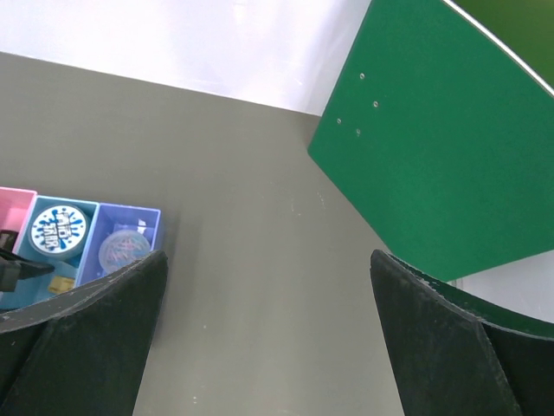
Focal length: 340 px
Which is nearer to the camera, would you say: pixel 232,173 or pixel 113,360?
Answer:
Pixel 113,360
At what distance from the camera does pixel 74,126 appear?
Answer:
0.525 m
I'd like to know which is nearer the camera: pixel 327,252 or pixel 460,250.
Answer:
Pixel 460,250
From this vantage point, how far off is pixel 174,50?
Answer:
0.512 m
